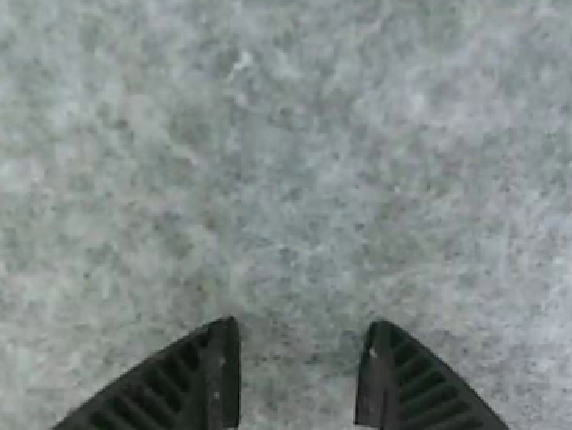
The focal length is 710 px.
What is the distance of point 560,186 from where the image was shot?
0.357 feet

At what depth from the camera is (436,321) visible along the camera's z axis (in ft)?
0.375

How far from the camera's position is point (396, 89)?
0.103m

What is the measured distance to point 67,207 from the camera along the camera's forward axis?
0.106 metres

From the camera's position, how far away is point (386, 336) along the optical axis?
110mm

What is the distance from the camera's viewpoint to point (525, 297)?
11.4 centimetres

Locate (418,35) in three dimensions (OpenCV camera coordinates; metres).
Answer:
(0.019, -0.025, 0.102)

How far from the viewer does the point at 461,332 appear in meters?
0.115

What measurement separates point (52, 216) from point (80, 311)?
16 mm

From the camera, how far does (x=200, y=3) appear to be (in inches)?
3.89

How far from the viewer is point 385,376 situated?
0.346 ft

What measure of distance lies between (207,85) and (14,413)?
62 mm

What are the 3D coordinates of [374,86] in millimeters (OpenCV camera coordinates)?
(13, -19, 103)

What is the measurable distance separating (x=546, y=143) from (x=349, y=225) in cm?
3.1

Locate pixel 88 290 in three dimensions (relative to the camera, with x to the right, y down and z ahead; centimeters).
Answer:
(-3.1, 1.2, 11.0)

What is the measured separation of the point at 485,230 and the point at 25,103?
71 millimetres

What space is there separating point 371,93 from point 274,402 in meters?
0.053
